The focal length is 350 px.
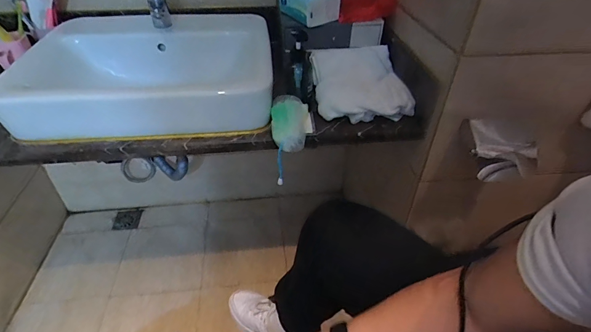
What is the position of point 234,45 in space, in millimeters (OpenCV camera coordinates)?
(-153, -300, 864)

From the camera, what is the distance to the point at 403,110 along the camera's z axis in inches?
28.82

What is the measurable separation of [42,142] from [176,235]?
78.2 centimetres

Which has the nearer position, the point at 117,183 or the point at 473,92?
the point at 473,92

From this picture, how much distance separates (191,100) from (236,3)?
0.50 m

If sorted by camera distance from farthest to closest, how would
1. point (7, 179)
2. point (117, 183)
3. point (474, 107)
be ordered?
point (117, 183) > point (7, 179) > point (474, 107)

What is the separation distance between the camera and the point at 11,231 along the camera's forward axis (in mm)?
1098

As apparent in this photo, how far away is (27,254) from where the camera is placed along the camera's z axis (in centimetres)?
116.5

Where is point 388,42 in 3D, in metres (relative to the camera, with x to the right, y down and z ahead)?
(0.230, -0.304, 0.854)

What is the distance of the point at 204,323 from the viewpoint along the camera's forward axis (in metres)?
1.05

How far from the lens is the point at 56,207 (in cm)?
128.1

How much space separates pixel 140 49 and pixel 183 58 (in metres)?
0.10

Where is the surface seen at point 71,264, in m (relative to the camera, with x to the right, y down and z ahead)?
(-0.809, 0.356, 1.251)

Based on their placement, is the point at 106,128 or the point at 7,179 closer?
the point at 106,128

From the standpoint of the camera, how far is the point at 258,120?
0.71m

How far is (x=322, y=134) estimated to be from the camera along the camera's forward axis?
27.99 inches

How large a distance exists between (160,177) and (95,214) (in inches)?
13.89

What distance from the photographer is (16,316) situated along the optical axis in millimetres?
1095

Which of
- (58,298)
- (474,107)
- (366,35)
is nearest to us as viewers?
(474,107)

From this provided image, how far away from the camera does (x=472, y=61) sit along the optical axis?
0.62 metres

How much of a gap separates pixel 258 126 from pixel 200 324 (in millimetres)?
686

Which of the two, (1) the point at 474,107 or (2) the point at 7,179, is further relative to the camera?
(2) the point at 7,179

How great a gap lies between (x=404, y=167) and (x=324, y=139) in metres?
0.65
